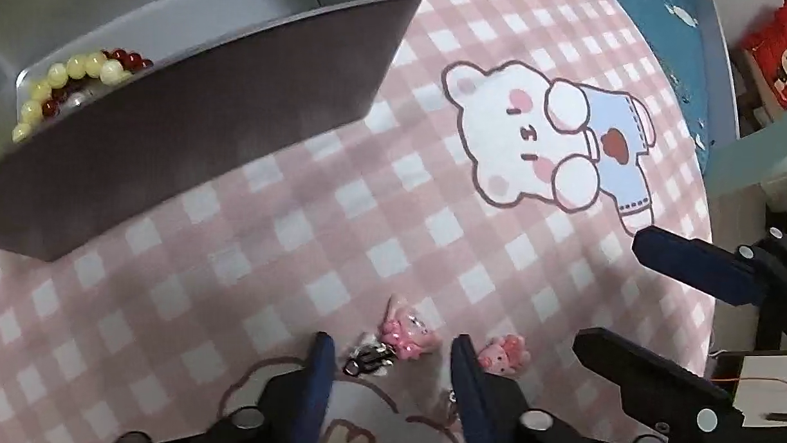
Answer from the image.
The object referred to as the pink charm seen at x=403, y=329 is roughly 2.0cm long.
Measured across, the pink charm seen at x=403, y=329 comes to 1.4cm.
